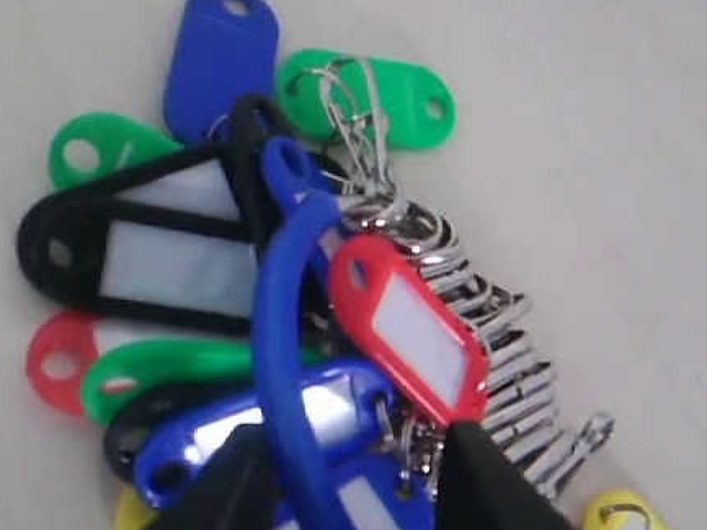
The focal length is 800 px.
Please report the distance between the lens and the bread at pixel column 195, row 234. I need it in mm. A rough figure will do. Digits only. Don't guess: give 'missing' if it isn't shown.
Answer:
missing
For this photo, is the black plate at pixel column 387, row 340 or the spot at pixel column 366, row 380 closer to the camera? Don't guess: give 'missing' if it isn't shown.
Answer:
missing
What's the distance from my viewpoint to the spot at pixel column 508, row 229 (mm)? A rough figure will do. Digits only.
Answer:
193
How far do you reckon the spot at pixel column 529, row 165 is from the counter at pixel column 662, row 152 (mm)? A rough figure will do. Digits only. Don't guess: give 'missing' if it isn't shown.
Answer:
46
